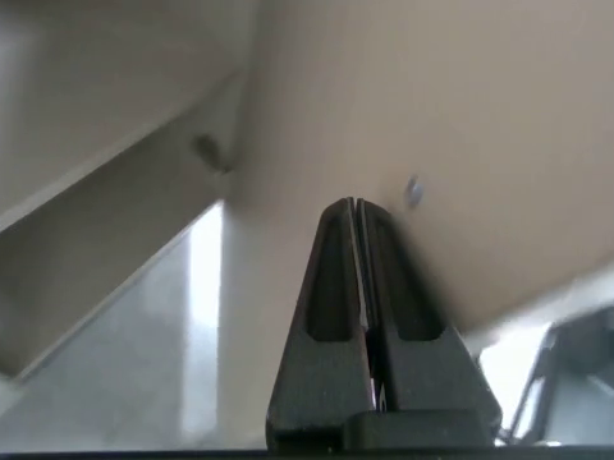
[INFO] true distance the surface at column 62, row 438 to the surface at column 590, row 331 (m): 0.684
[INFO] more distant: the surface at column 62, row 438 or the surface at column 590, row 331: surface at column 62, row 438
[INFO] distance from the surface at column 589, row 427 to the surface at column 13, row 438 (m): 0.702
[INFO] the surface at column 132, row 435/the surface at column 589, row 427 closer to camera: surface at column 589, row 427
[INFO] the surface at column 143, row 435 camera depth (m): 0.630
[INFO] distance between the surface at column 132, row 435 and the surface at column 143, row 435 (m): 0.016
